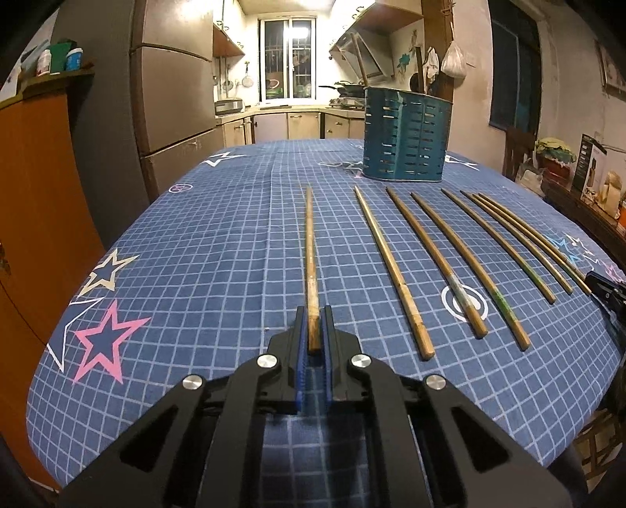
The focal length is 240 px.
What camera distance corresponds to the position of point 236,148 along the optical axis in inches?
24.14

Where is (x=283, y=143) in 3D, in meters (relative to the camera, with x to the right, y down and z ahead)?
(-0.086, -0.316, 0.605)

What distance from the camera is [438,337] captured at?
0.119m

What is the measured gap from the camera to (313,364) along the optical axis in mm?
108

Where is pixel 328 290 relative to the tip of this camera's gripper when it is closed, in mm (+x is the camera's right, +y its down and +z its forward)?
(9, -14, 22)

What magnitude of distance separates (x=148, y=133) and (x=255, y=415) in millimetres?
736

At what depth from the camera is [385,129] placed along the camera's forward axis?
0.293m

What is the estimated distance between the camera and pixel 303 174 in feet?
1.149

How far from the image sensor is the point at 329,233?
0.210 meters

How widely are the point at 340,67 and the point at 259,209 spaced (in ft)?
10.993

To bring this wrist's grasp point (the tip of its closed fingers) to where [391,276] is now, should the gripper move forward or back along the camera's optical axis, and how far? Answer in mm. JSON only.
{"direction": "forward", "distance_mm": 30}

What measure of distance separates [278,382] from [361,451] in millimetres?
49

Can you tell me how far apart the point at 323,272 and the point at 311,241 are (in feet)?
0.124

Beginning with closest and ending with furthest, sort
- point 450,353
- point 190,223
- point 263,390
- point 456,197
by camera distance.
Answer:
point 263,390, point 450,353, point 190,223, point 456,197

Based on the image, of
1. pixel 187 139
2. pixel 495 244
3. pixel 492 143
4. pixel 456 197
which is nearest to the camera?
pixel 495 244

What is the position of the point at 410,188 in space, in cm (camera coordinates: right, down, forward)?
(13.7, -10.0, 31.3)

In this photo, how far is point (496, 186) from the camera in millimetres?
376

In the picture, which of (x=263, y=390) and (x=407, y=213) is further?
(x=407, y=213)

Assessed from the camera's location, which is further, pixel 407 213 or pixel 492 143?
pixel 492 143

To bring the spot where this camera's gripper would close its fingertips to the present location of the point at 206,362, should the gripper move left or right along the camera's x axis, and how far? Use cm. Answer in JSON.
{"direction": "left", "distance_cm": 5.6}

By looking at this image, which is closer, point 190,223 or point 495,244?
point 495,244

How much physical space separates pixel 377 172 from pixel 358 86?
76.73 inches

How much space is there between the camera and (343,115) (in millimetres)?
1433

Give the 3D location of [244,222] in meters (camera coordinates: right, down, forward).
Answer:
(-0.069, -0.035, 0.229)

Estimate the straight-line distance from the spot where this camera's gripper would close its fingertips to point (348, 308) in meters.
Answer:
0.023

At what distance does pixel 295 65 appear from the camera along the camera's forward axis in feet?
8.340

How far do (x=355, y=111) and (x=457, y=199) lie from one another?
1.359 meters
